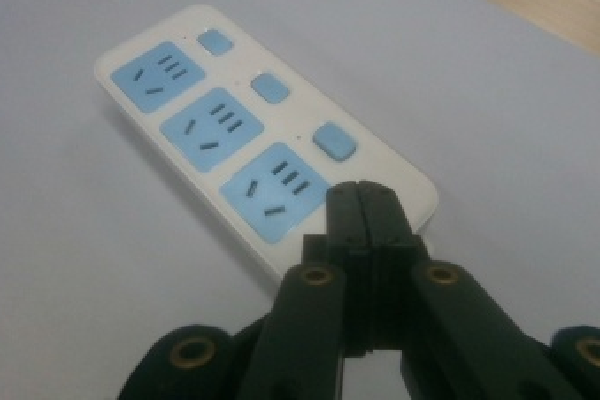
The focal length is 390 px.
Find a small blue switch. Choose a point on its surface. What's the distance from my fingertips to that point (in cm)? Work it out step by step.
Where the fingertips would meet: at (353, 209), depth ≈ 11.2 cm
Small blue switch: at (333, 138), depth ≈ 16.4 cm
Forward = object depth - fingertip depth = 16.4 - 11.2 = 5.2 cm
Right of the fingertips ≈ -0.4 cm
Down from the fingertips ≈ -2.7 cm
Straight-line distance = sqrt(forward^2 + right^2 + down^2) = sqrt(5.2^2 + (-0.4)^2 + (-2.7)^2) = 5.9 cm
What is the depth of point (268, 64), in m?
0.186
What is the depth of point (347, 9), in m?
0.247
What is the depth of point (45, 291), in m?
0.164
